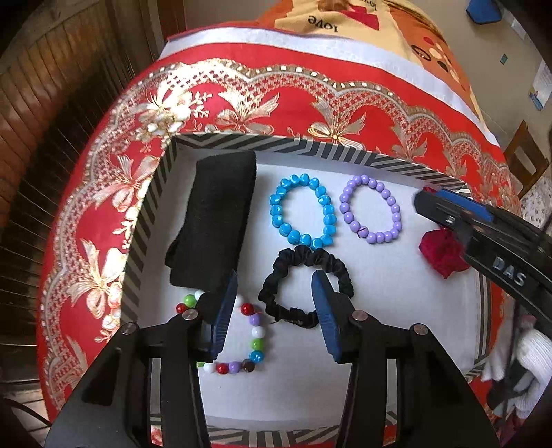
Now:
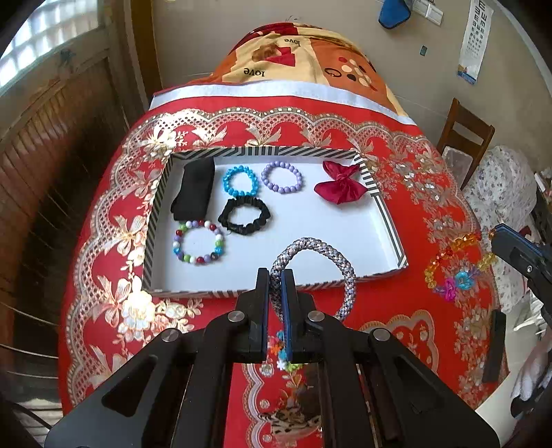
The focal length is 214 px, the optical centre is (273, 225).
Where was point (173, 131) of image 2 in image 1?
[188, 92]
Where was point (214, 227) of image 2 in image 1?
[250, 311]
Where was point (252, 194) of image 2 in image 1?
[325, 246]
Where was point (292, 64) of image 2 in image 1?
[375, 26]
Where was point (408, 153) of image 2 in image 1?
[493, 184]
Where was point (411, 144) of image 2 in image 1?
[496, 172]
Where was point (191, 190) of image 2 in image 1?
[207, 231]
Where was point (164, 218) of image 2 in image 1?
[155, 276]
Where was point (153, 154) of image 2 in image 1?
[151, 128]
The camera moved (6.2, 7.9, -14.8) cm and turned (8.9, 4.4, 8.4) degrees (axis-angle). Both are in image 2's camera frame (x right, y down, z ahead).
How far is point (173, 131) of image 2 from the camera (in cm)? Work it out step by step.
In image 1: (188, 92)
Lens distortion: too large to triangulate
Depth by eye ≈ 37.2 cm
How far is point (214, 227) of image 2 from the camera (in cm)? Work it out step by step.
In image 1: (250, 311)
Lens distortion: too large to triangulate
Depth by eye ≈ 27.3 cm
